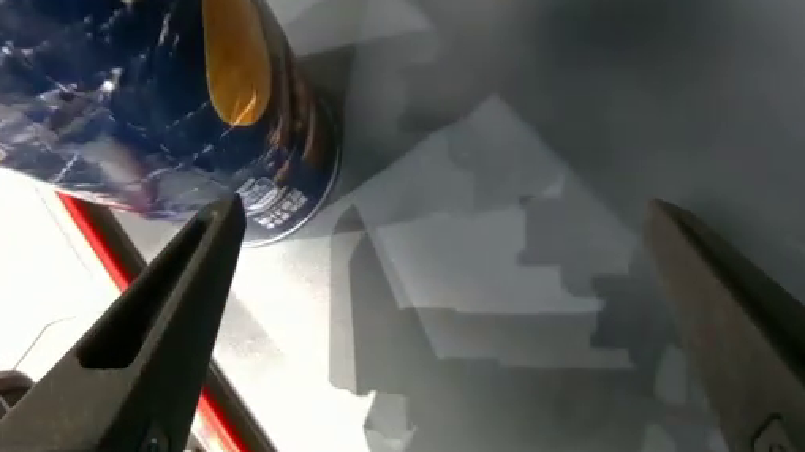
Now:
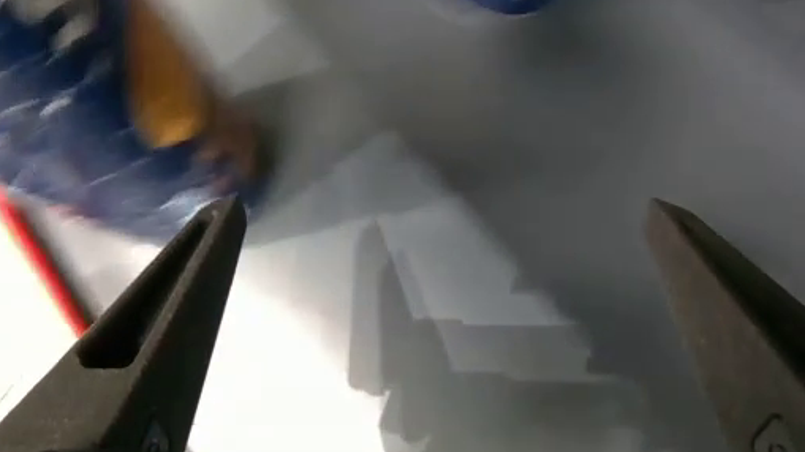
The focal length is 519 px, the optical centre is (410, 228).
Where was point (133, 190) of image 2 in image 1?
[197, 182]
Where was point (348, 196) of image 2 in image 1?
[421, 181]
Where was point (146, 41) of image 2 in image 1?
out of view
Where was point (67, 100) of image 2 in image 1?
[126, 73]
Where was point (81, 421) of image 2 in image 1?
on the gripper
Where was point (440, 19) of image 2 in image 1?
out of view
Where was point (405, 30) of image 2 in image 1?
out of view
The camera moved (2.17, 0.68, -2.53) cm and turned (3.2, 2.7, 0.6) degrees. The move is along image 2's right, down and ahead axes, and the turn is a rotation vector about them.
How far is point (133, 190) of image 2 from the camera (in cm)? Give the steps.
Match in image 1: (197, 182)
Lens distortion: small
With the camera's turn undone = (197, 182) rotated by (-3.2, -2.7, -0.6) degrees = (168, 213)
Disparity in x = 168 - 133 = 35 px
Pixels from centre = 168 - 410 = -242 px
Depth = (focal length * move right - pixels from centre * move ahead) / disparity = (519 * 2.17 - (-242) * (-2.53)) / 35 = (1126.23 - 612.26) / 35 = 513.97 / 35 = 14.7 cm
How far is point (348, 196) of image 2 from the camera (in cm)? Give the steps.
Match in image 1: (421, 181)
Lens distortion: small
With the camera's turn undone = (421, 181) rotated by (-3.2, -2.7, -0.6) degrees = (396, 210)
Disparity in x = 396 - 348 = 48 px
Pixels from centre = 396 - 410 = -14 px
Depth = (focal length * move right - pixels from centre * move ahead) / disparity = (519 * 2.17 - (-14) * (-2.53)) / 48 = (1126.23 - 35.42) / 48 = 1090.81 / 48 = 22.7 cm
